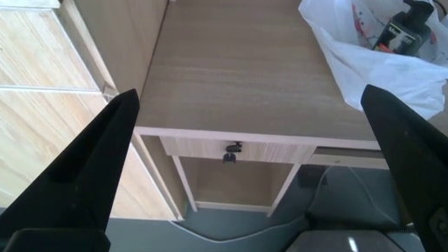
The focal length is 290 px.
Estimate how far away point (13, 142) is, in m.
0.51
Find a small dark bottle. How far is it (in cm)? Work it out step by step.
Position in the image: (406, 34)
Edge pixels: (391, 20), (425, 41)
Size in the image = sqrt((425 - 391)^2 + (41 - 20)^2) = 40 px
Physical size: about 6.1 cm
Depth = focal length * physical size / size in the image = 290 * 6.1 / 40 = 44.2 cm
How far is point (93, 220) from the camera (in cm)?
9.0
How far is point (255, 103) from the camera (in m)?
0.49
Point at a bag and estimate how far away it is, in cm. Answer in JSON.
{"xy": [349, 4], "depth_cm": 57.3}
